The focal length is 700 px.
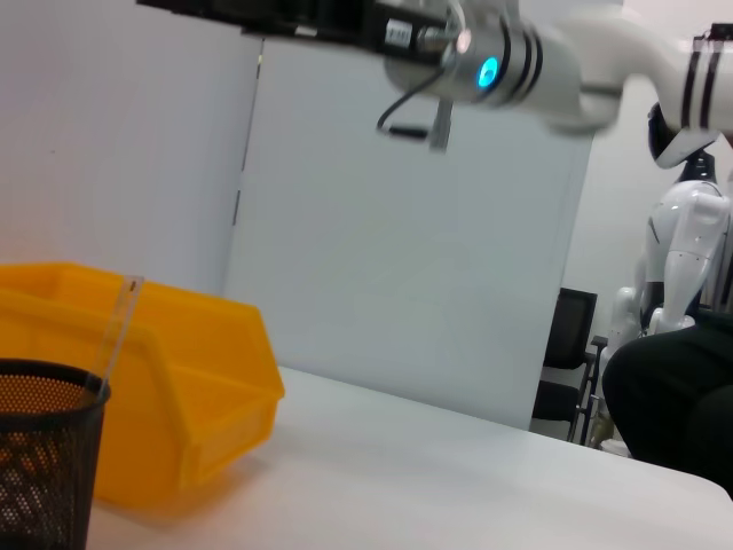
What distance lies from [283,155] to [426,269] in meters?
0.226

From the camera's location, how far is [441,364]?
32.22 inches

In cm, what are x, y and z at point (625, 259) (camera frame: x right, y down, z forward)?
(106.1, -7.2, 279.1)

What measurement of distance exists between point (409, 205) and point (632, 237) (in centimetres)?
221.3

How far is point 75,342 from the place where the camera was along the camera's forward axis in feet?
1.400

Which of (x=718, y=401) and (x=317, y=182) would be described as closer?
(x=317, y=182)

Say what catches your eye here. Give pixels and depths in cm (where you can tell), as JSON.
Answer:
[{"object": "yellow trash can", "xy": [184, 391]}, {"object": "pen holder", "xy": [46, 460], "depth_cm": 30.2}, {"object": "ruler", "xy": [118, 327], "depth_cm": 34.4}]

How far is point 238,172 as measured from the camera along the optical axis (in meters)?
0.868

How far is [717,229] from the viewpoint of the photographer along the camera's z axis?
74.80 inches

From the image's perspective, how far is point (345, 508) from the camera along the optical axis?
1.629ft

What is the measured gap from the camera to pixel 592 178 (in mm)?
2809

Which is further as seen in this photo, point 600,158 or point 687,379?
point 600,158

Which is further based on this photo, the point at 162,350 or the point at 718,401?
the point at 718,401

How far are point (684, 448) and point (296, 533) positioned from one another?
0.763 meters

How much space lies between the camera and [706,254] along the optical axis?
188.3cm

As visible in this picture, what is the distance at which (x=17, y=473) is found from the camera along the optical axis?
0.296 meters

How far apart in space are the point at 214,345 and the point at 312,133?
0.382 m

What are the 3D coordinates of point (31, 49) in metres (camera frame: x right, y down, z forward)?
(-0.238, -0.166, 0.512)
